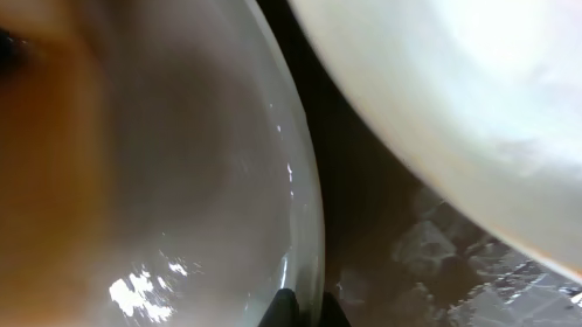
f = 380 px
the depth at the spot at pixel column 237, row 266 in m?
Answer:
0.105 m
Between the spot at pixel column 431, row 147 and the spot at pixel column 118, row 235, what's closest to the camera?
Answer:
the spot at pixel column 431, row 147
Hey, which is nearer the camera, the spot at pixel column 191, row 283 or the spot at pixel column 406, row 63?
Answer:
the spot at pixel column 406, row 63
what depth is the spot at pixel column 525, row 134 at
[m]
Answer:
0.081 m
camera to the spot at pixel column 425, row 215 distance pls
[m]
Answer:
0.093 m
